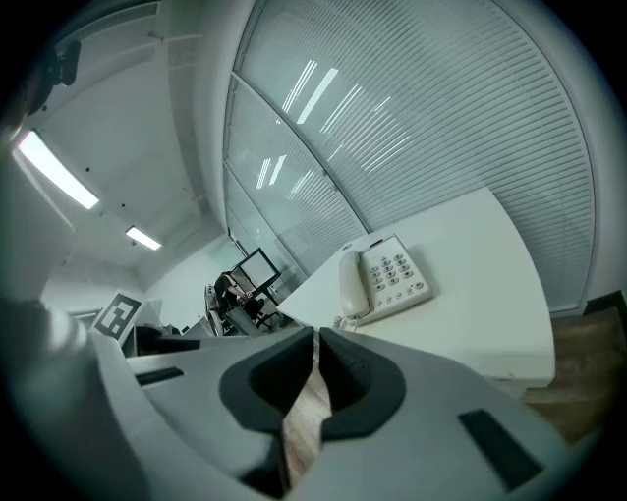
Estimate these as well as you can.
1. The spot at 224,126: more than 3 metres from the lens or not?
no
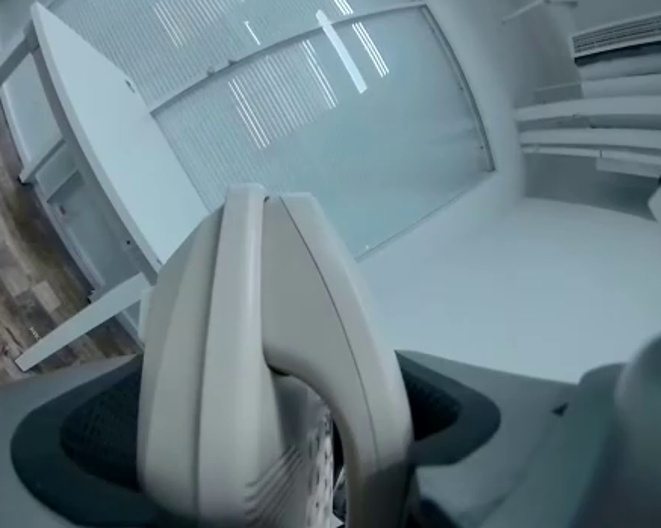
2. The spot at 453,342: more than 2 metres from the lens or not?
no
